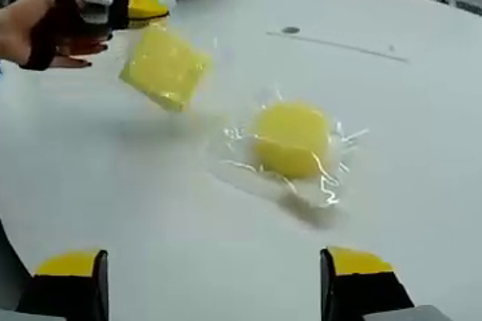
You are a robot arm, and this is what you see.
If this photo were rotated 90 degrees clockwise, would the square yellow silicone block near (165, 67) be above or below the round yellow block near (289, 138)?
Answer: Above.
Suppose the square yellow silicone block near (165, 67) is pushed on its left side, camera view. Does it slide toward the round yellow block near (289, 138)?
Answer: Yes.
